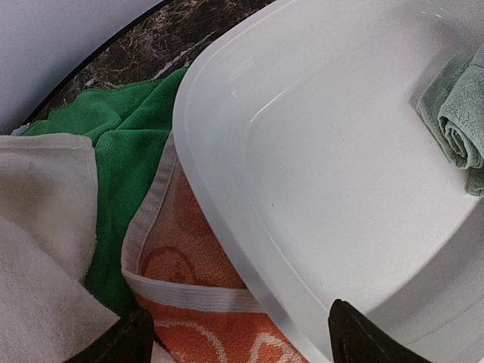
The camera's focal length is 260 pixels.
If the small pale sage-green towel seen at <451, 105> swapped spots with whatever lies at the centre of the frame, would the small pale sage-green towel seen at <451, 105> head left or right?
left
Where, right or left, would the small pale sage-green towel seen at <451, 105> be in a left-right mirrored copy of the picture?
left
